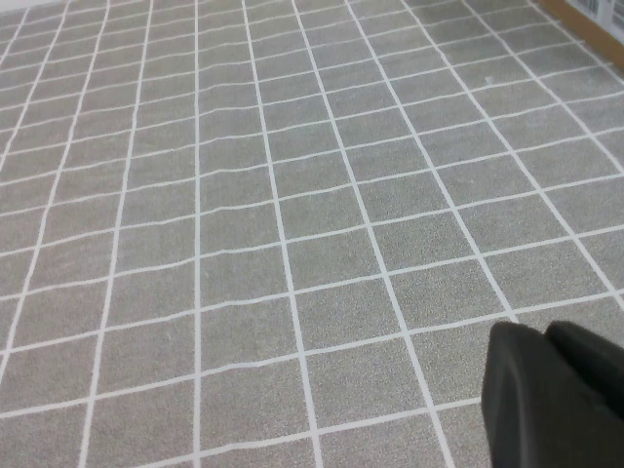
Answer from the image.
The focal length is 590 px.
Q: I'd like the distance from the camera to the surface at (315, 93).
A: It's roughly 44.7 cm from the lens.
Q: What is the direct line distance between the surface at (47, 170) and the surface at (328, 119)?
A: It's about 20.3 cm.
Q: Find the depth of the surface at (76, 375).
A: Approximately 28.2 cm.
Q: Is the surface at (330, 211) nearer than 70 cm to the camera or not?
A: yes
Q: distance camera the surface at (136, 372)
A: Roughly 27.9 cm.
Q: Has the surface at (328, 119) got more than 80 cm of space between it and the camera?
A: no
